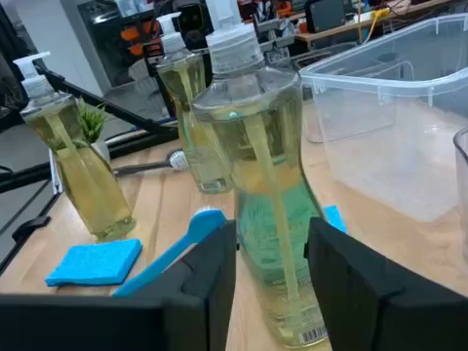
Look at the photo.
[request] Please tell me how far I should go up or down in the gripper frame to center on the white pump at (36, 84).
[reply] up by 3.0 centimeters
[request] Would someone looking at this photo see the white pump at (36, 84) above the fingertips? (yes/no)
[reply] yes
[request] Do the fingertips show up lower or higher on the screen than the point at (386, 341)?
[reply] higher
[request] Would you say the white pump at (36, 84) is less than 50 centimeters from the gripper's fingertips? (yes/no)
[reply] yes
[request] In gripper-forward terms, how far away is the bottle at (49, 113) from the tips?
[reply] about 27.2 centimeters
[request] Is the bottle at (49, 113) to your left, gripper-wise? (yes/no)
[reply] yes
